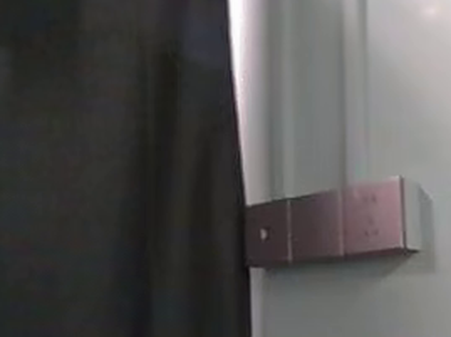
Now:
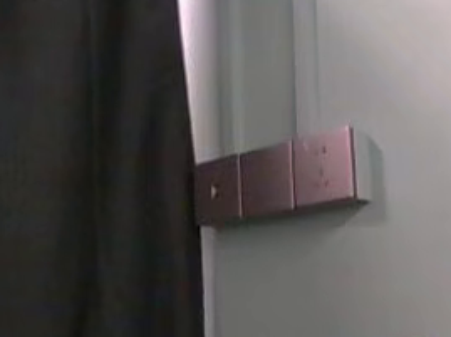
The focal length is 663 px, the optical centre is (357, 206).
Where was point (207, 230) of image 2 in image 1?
[256, 271]
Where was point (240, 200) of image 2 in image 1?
[290, 244]
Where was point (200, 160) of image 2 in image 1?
[251, 202]
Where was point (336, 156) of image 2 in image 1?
[385, 206]
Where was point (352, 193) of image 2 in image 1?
[402, 243]
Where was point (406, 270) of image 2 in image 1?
out of view
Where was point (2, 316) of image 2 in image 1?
out of view
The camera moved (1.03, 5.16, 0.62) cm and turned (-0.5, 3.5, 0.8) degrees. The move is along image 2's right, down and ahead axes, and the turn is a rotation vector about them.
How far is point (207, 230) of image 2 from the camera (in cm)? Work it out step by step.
In image 1: (256, 271)
Lens distortion: small
With the camera's turn undone = (256, 271) rotated by (0.5, -3.5, -0.8) degrees = (215, 268)
Shift in y = 268 - 230 = 38 px
Pixels from centre = 268 - 206 = 62 px
Depth = (focal length × move down - pixels from centre × move ahead) / shift = (663 × 5.16 - 62 × 0.62) / 38 = (3421.08 - 38.44) / 38 = 3382.64 / 38 = 89.0 cm
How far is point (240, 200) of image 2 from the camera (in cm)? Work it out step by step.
In image 1: (290, 244)
Lens distortion: small
With the camera's turn undone = (290, 244) rotated by (0.5, -3.5, -0.8) degrees = (249, 240)
Shift in y = 240 - 200 = 40 px
Pixels from centre = 240 - 206 = 34 px
Depth = (focal length × move down - pixels from centre × move ahead) / shift = (663 × 5.16 - 34 × 0.62) / 40 = (3421.08 - 21.08) / 40 = 3400 / 40 = 85.0 cm
